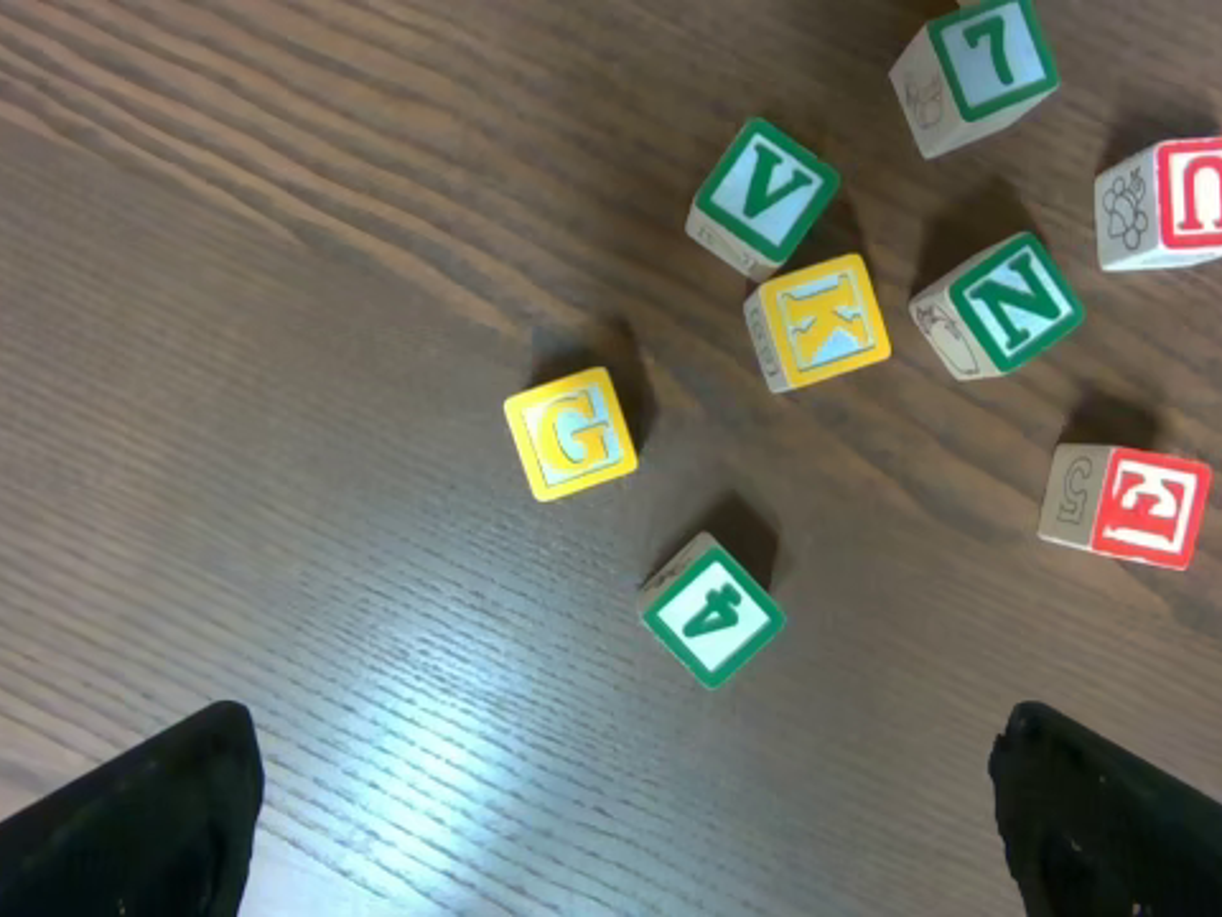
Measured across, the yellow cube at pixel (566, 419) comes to 2.9 centimetres.
